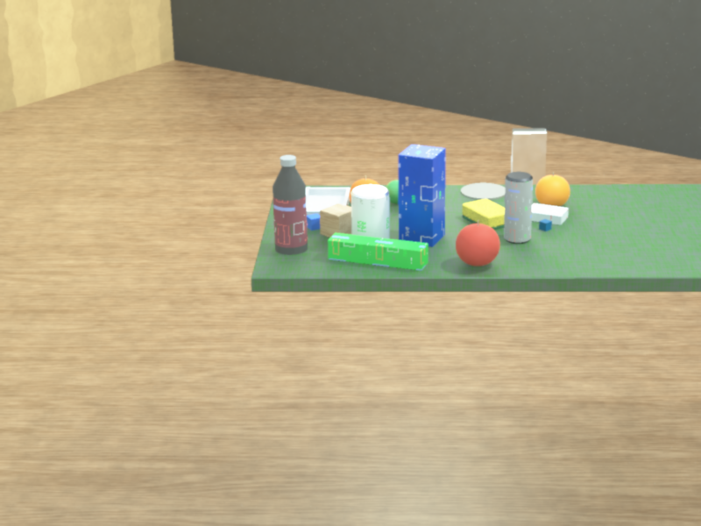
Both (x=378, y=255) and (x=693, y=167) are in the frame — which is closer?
(x=378, y=255)

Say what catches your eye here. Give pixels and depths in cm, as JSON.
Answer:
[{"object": "coaster", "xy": [483, 191], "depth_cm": 300.1}, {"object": "bottle", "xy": [289, 209], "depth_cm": 266.4}]

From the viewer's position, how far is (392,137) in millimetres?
5555

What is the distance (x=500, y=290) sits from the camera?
2.59 metres

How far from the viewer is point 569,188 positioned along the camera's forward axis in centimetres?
289.3

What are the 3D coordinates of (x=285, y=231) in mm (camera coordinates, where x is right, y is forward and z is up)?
(-126, 2682, 62)

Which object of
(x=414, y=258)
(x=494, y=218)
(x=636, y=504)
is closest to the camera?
(x=414, y=258)

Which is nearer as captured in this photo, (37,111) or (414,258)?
(414,258)

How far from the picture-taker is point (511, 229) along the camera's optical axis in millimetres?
2719

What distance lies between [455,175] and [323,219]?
2.38 m

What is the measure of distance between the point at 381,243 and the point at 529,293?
5.124 feet

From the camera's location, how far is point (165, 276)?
4.29 m

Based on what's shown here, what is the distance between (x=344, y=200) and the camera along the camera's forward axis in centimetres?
292.1

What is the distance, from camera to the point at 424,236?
2.72 meters

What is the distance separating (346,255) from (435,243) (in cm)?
19.4

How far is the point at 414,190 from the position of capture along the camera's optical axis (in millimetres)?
2692

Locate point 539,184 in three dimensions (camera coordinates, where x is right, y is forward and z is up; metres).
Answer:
(0.392, 2.894, 0.163)

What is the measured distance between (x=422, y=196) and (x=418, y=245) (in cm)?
11.4
